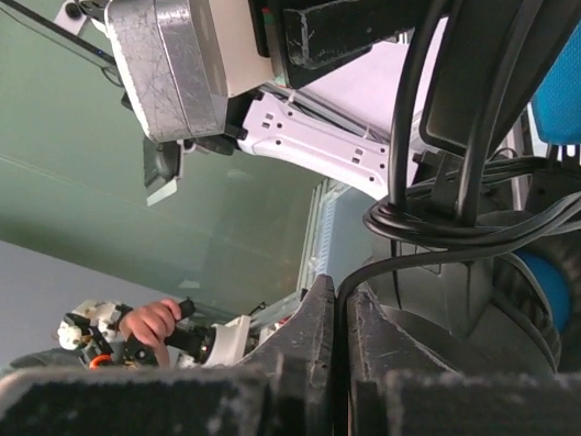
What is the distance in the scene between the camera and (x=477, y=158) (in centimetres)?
14.7

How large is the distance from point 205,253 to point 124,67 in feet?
6.317

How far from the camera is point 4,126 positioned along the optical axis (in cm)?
154.1

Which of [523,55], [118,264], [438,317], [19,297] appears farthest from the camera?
[118,264]

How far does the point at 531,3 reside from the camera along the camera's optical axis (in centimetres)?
13.8

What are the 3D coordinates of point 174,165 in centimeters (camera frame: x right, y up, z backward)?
(-18.3, 8.4, -78.1)

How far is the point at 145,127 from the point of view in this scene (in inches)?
5.66

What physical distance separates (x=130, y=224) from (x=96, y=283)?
1.238 feet

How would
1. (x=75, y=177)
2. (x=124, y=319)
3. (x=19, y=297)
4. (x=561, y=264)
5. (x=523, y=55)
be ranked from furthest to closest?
(x=19, y=297) → (x=75, y=177) → (x=124, y=319) → (x=561, y=264) → (x=523, y=55)

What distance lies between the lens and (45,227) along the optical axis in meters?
1.927

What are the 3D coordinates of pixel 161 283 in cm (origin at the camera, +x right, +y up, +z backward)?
(-57.5, -30.0, -222.0)

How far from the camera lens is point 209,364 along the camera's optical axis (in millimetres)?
1074

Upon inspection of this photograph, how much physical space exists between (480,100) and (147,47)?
0.100 metres

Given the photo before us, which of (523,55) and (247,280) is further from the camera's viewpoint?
(247,280)

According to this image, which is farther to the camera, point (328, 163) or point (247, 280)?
point (247, 280)

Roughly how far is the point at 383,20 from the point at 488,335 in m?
0.126

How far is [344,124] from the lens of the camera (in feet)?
2.952

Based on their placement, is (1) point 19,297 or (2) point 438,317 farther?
(1) point 19,297

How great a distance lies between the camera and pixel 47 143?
1.580 metres

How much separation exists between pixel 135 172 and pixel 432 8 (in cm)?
161.5

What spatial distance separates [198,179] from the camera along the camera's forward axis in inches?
66.71

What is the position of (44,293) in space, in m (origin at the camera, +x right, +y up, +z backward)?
(-0.959, -0.299, -1.965)

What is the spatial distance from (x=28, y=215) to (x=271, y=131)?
166.2 centimetres
